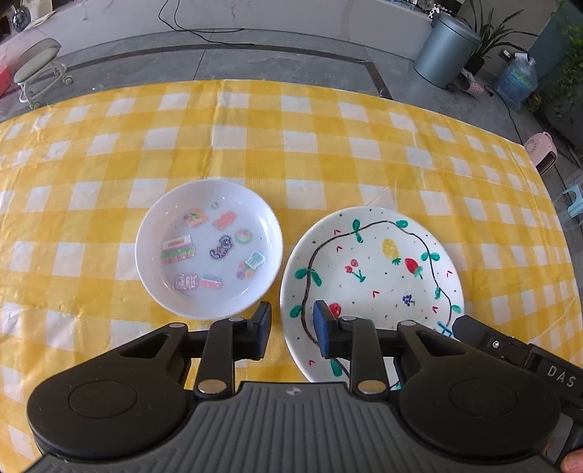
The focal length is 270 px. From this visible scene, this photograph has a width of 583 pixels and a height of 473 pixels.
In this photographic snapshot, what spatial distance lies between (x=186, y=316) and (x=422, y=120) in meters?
0.326

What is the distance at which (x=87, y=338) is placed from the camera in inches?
5.44

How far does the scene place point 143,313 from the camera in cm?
15.4

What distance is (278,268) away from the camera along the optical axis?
0.564 ft

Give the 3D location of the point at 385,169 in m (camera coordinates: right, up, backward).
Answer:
(0.087, 0.069, -0.236)

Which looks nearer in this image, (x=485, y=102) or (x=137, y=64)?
(x=137, y=64)

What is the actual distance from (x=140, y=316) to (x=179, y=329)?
87 millimetres

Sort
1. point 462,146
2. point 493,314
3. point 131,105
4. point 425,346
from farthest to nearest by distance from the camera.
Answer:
point 462,146
point 131,105
point 493,314
point 425,346

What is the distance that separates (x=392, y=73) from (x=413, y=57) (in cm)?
32.6

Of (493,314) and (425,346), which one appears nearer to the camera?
(425,346)

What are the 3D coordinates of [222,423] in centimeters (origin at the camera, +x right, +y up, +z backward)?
(-1.5, -3.8, -4.7)

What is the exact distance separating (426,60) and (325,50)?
552mm

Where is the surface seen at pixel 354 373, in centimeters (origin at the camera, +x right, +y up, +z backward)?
(1.7, -3.5, -6.6)

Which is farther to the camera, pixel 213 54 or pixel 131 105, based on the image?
pixel 213 54

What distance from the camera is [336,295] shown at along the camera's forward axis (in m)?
0.176

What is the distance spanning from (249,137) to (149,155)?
0.089 metres

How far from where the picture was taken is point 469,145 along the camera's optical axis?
29.0 cm

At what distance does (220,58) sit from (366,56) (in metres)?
0.708

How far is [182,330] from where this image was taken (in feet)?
0.290

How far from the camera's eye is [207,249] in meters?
0.176

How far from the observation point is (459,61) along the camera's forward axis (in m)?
0.954

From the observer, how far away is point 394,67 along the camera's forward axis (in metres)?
1.099

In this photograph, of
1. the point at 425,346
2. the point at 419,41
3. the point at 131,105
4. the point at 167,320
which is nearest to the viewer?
the point at 425,346
